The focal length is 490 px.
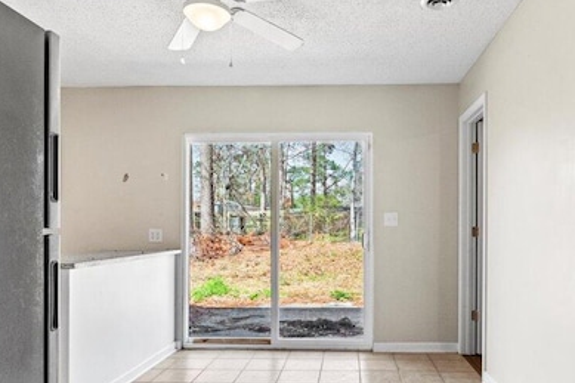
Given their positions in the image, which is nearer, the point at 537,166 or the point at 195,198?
the point at 537,166

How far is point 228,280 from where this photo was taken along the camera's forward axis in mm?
4466

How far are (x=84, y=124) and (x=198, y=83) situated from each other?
1.13 metres

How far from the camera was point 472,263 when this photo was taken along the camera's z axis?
401 cm

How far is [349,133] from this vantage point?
4.35 meters

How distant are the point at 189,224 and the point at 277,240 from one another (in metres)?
0.82

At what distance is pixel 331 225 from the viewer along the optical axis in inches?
172

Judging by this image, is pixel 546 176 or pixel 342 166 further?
pixel 342 166

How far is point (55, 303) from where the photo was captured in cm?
124

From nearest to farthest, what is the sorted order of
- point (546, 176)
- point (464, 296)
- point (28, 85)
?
point (28, 85) < point (546, 176) < point (464, 296)

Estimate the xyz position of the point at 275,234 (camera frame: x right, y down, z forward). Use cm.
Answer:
(-10, 40, 442)

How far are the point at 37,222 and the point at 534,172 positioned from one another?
2273 mm

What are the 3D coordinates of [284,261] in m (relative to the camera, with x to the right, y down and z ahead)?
(-0.02, 0.64, 4.41)

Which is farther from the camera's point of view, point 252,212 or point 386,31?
point 252,212

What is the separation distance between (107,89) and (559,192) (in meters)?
3.96

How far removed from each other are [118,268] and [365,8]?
2296mm

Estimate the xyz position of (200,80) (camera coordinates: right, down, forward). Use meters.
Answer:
(-0.74, -0.95, 4.40)

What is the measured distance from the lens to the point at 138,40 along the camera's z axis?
3500mm

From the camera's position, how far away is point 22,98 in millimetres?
1146

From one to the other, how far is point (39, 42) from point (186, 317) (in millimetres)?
3568

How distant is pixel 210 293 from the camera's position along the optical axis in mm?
4478

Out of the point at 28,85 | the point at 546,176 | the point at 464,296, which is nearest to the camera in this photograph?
the point at 28,85

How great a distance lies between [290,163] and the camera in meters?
4.47
